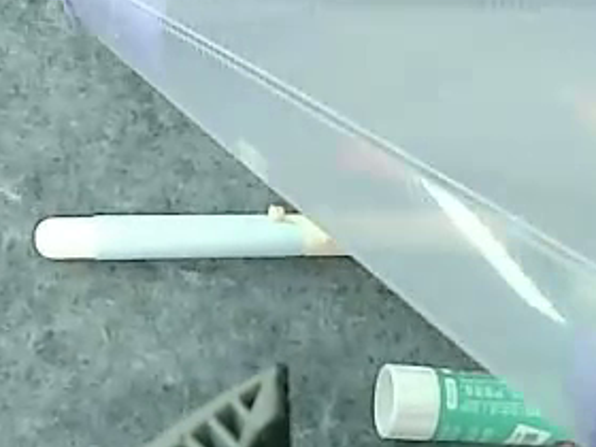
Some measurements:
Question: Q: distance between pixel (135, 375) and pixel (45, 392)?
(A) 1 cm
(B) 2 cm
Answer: B

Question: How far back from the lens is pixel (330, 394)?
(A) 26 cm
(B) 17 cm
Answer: A

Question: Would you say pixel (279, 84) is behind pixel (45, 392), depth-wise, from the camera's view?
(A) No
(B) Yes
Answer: A

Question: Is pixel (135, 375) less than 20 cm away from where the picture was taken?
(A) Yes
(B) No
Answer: B

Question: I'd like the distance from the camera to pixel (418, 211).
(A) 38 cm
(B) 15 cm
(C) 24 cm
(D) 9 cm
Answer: B

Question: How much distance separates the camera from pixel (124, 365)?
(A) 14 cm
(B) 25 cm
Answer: B

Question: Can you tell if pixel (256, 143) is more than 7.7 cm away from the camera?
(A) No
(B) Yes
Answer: B

